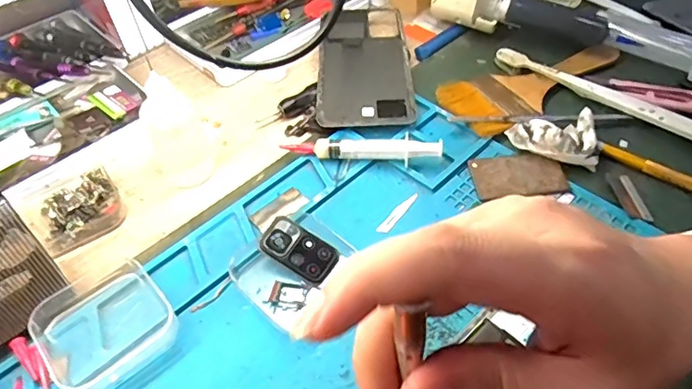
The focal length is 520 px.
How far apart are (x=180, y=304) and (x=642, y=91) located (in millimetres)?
371

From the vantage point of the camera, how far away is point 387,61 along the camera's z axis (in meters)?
0.430

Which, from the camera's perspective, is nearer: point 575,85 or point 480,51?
point 575,85

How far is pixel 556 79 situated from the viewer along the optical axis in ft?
1.341

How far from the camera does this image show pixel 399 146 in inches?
13.94

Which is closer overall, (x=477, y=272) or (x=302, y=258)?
(x=477, y=272)

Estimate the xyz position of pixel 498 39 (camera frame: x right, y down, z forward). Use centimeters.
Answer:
(13.8, -14.0, 46.2)

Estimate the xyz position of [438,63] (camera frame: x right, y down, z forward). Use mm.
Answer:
(80, -113, 444)

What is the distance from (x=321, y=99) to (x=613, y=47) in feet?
0.831

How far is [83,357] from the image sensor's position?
0.906 ft

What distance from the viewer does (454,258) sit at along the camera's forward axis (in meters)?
0.133

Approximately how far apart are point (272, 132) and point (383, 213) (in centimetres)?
12.0

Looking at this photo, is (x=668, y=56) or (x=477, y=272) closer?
(x=477, y=272)

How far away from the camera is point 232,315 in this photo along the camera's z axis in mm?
293

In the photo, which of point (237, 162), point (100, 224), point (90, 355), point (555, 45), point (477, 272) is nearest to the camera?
point (477, 272)

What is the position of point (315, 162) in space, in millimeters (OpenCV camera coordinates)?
(-21, -23, 365)

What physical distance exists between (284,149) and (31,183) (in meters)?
0.177

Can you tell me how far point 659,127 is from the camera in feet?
1.206

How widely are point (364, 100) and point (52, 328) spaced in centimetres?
25.3

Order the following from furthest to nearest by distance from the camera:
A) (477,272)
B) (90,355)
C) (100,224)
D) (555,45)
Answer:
1. (555,45)
2. (100,224)
3. (90,355)
4. (477,272)

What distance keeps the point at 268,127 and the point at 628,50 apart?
306 millimetres

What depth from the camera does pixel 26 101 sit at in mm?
423

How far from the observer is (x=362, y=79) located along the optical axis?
1.361 feet
